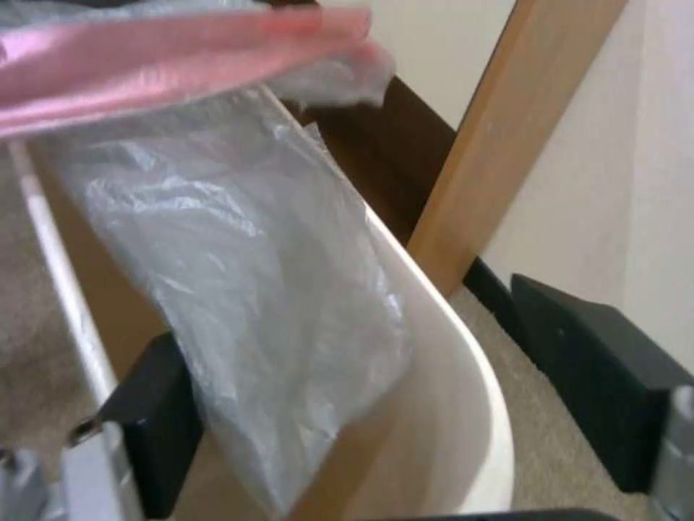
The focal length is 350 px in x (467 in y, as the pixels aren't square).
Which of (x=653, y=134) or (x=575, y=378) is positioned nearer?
(x=575, y=378)

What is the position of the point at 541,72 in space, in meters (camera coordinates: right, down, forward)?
(0.200, -0.148, 0.360)

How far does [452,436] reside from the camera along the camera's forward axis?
0.528 feet

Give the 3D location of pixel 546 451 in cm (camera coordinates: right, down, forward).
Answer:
(30.3, 21.6, 53.2)

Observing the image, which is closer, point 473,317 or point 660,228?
point 660,228

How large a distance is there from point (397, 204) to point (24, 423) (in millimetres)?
523

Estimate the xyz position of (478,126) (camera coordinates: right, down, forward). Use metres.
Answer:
(0.117, -0.092, 0.314)

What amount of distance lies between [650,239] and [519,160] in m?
0.204

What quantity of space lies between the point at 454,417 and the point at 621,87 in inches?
20.32

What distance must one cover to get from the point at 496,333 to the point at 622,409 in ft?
2.002

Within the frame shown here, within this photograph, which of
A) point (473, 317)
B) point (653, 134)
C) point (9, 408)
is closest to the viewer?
point (9, 408)

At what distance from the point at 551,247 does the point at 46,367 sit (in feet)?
2.286

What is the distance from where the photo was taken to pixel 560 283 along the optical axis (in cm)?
58.3

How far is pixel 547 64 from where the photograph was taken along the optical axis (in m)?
0.360

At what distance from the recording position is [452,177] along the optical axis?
33.6cm

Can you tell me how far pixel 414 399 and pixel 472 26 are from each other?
9.41 inches

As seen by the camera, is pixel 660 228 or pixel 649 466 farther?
pixel 660 228

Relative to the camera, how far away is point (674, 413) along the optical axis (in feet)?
0.224

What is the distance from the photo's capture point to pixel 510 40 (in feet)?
0.912

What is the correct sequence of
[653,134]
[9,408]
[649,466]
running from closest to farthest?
[649,466]
[9,408]
[653,134]

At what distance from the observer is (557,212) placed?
0.566 metres

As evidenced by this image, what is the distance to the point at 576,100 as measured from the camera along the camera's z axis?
518 mm

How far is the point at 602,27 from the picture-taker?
0.443 meters
